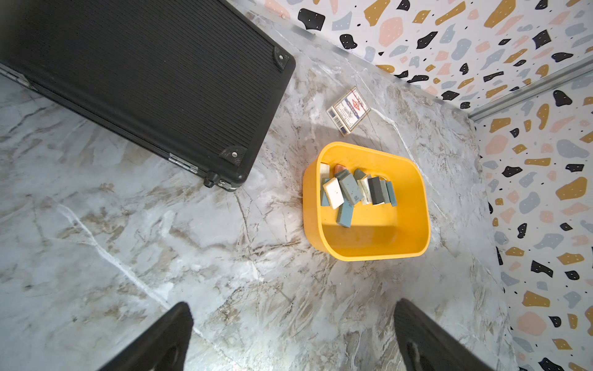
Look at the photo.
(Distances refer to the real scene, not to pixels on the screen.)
The straight-line distance between the spot at pixel (313,47) and the spot at pixel (455,18) is 0.294 m.
The estimated depth of the spot at pixel (255,215) from the camera is 0.303 m.
Along the optical axis, the spot at pixel (455,18) is offset behind the spot at pixel (84,19) by 0.220 m.
The spot at pixel (388,62) lies at roughly 0.520 m from the camera.
The segment joining the spot at pixel (255,215) and the spot at pixel (498,83) has a length of 0.762 m.
